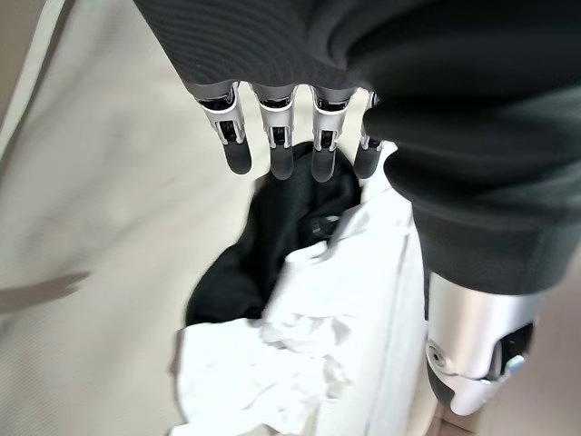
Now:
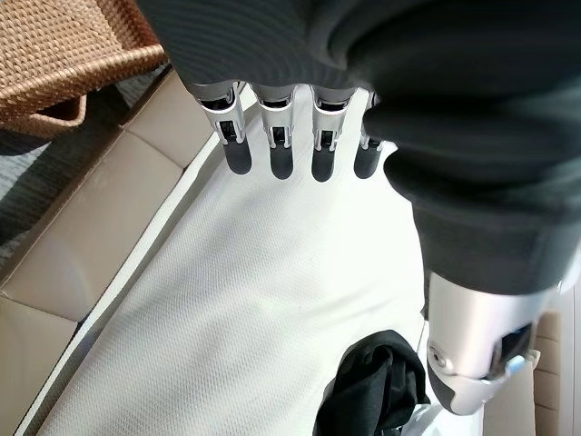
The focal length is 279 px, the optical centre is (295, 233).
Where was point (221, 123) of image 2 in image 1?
on the gripper
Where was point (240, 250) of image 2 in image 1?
[121, 46]
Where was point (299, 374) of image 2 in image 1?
[208, 170]
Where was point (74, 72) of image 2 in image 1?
out of view
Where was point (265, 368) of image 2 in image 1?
[168, 161]
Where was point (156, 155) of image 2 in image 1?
out of view
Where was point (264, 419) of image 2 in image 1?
[177, 205]
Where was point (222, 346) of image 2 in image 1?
[120, 143]
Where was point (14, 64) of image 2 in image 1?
out of view
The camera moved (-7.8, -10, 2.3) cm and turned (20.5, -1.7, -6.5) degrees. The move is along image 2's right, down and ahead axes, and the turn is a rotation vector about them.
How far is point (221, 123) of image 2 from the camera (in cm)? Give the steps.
Match in image 1: it moves with the camera, so can't triangulate
Estimated depth ≈ 12.6 cm
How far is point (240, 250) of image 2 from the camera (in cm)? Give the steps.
Match in image 1: (121, 46)
Lens distortion: small
Corrected for the turn = (121, 46) rotated by (-20.5, 1.7, 6.5) degrees = (171, 154)
Parallax in y = 154 − 250 = -96 px
Pixels from centre = 154 − 233 = -79 px
Depth = (focal length × move down − pixels from centre × move ahead) ÷ parallax = (279 × (-10) − (-79) × 2.3) ÷ (-96) = (-2790 − (-181.7)) ÷ (-96) = -2608.3 ÷ (-96) = 27.2 cm
